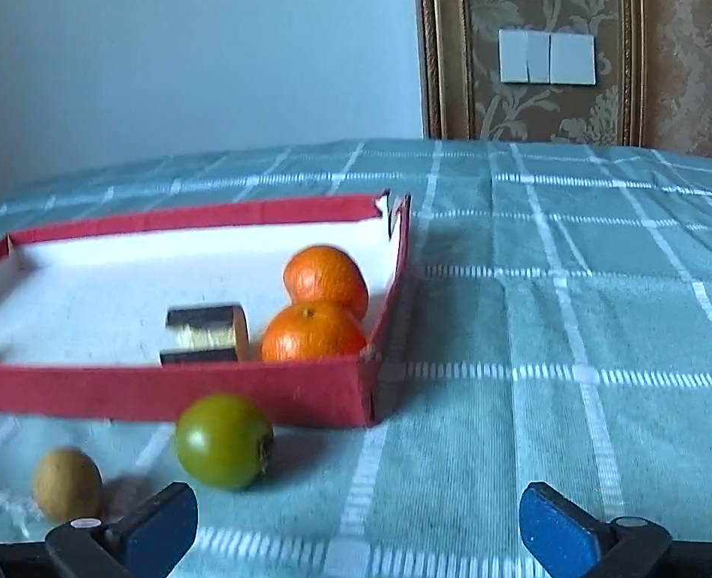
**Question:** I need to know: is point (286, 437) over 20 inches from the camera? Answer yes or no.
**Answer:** No

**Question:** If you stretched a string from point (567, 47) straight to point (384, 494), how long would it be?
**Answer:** 34.5 inches

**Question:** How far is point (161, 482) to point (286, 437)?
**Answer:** 2.1 inches

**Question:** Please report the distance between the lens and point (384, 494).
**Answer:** 7.2 inches

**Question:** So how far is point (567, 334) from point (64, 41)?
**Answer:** 37.5 inches

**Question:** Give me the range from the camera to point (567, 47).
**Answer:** 32.8 inches

